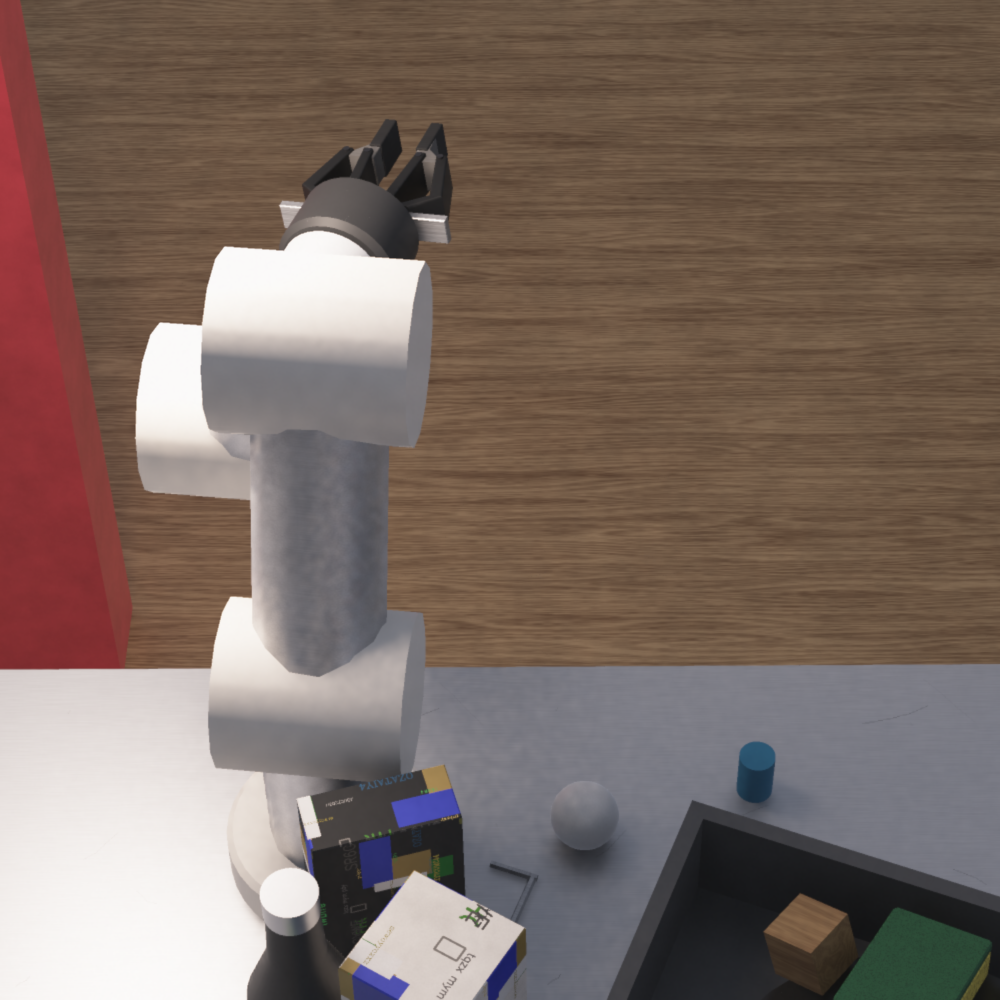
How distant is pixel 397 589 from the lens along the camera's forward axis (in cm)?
286.1

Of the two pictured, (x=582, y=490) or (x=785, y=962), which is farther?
(x=582, y=490)

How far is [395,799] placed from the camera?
1400 mm

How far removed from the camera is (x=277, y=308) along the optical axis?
133.1 cm

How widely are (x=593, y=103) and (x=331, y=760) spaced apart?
2.132 m

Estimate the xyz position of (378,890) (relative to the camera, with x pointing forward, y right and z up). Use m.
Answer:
(1.421, -0.068, -0.218)

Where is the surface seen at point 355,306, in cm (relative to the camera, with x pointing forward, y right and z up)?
(132.8, -7.5, 10.1)

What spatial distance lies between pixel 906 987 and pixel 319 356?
18.82 inches

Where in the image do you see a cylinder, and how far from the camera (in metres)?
[755, 772], 1.590 metres

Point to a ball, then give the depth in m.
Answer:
[584,815], 1.562 m

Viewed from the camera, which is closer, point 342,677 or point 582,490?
point 342,677

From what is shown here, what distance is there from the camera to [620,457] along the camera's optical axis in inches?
117.89

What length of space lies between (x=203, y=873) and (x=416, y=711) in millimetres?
199

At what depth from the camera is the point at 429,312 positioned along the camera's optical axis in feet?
4.591

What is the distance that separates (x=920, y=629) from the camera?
9.223 feet

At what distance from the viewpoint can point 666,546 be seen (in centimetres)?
289.9

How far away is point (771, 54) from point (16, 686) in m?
2.085

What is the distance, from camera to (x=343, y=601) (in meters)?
1.404

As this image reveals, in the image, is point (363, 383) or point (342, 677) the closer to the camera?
point (363, 383)
